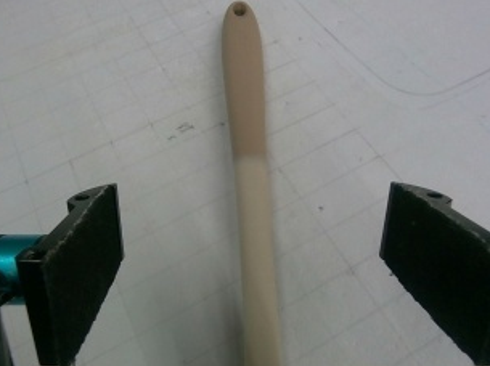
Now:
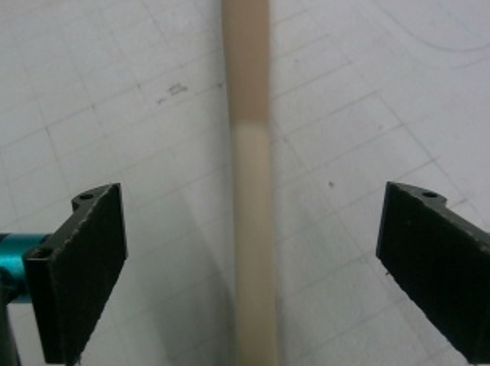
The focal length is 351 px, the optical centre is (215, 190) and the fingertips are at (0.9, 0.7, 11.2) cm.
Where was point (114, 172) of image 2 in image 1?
[131, 200]
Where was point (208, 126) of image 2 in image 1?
[213, 158]
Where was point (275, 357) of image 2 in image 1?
[278, 358]
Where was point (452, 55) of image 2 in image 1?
[417, 98]
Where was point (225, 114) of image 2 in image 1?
[228, 148]
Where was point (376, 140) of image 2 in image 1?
[358, 170]
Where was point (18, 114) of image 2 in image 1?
[44, 150]
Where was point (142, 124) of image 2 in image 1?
[155, 157]
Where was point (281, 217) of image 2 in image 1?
[279, 236]
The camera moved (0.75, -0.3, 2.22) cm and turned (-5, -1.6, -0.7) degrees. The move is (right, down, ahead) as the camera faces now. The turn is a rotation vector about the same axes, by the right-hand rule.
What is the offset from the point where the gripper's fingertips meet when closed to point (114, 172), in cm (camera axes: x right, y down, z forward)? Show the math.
Match in image 1: (131, 200)
Lens distortion: small
Corrected for the turn = (131, 200) rotated by (5, 1.6, 0.7) degrees = (141, 168)
Parallax in x = 141 - 114 = 27 px
Pixels from centre = 141 - 215 = -74 px
Depth = (focal length * move right - pixels from centre * move ahead) / parallax = (351 * 0.75 - (-74) * 2.22) / 27 = (263.25 - (-164.28)) / 27 = 427.53 / 27 = 15.8 cm
Right of the camera = (x - centre x) * depth / focal length = (114 - 215) * 15.8 / 351 = -4.5 cm
Down from the camera = (y - centre y) * depth / focal length = (172 - 190) * 15.8 / 351 = -0.8 cm
Offset = (right, down, depth) - fingertips = (-4.5, -0.8, 15.8) - (0.9, 0.7, 11.2) = (-5.4, -1.5, 4.6) cm
Between the fingers? no
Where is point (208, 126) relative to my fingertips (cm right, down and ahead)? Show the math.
Match in image 1: (213, 158)
Lens distortion: small
Corrected for the turn = (213, 158) rotated by (5, 1.6, 0.7) degrees = (223, 127)
Parallax in x = 223 - 208 = 15 px
Pixels from centre = 223 - 215 = 8 px
Depth = (focal length * move right - pixels from centre * move ahead) / parallax = (351 * 0.75 - 8 * 2.22) / 15 = (263.25 - 17.76) / 15 = 245.49 / 15 = 16.4 cm
Right of the camera = (x - centre x) * depth / focal length = (208 - 215) * 16.4 / 351 = -0.3 cm
Down from the camera = (y - centre y) * depth / focal length = (126 - 190) * 16.4 / 351 = -3.0 cm
Offset = (right, down, depth) - fingertips = (-0.3, -3.0, 16.4) - (0.9, 0.7, 11.2) = (-1.2, -3.7, 5.2) cm
Between the fingers? no
